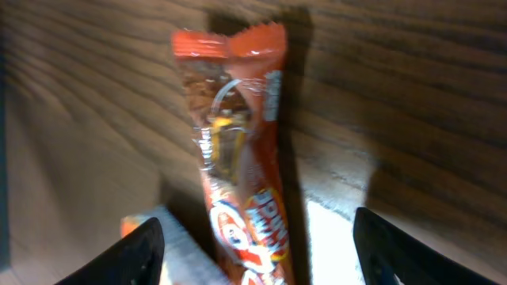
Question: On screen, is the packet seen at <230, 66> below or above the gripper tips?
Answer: above

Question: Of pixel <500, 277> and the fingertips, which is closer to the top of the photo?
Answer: the fingertips

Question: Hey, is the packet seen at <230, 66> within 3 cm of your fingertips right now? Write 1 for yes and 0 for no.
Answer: 0

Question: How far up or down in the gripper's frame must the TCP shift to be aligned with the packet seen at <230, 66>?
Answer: 5.7 cm up

